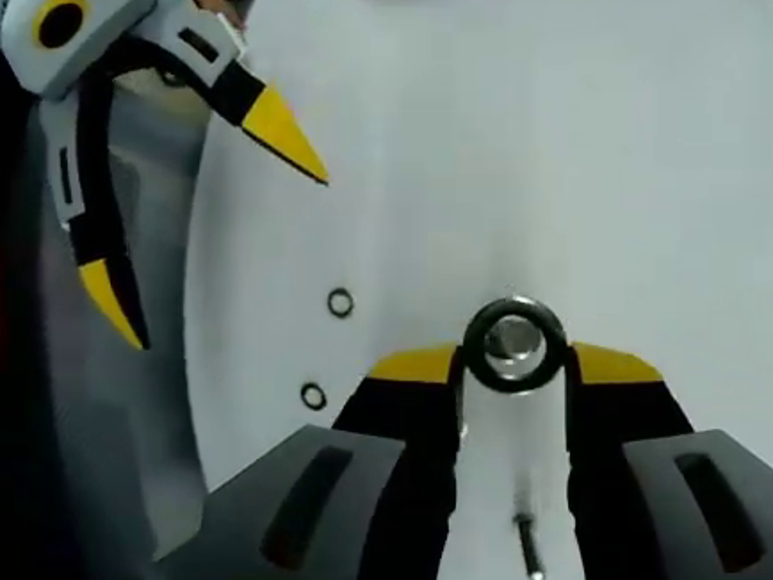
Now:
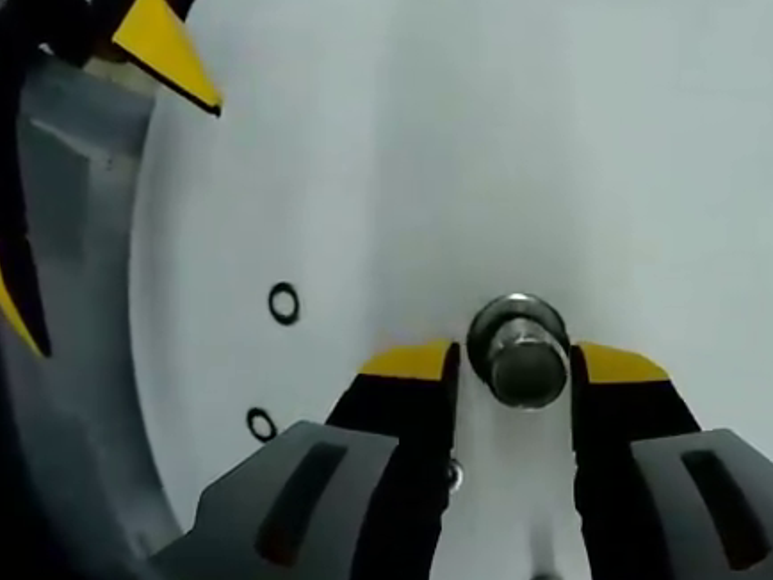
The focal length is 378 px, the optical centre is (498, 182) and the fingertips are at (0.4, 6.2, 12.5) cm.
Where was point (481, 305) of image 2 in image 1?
[484, 304]
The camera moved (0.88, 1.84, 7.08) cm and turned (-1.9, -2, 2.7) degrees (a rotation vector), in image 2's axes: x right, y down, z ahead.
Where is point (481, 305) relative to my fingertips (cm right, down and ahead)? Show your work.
Match in image 1: (484, 304)
Lens distortion: small
Corrected for the turn = (484, 304) rotated by (1.9, 2, -2.7) degrees = (503, 290)
Shift in x = 503 − 481 = 22 px
Pixels from centre = 503 − 498 = 5 px
Depth = (focal length × move right − pixels from centre × move ahead) / shift = (378 × 0.88 − 5 × 7.08) / 22 = (332.64 − 35.4) / 22 = 297.24 / 22 = 13.5 cm
Right of the camera ≈ -0.6 cm
Down from the camera ≈ 4.6 cm
Offset = (right, down, depth) − fingertips = (-0.6, 4.6, 13.5) − (0.4, 6.2, 12.5) = (-1.0, -1.6, 1.0) cm
Would the fingertips close on that exact spot? maybe
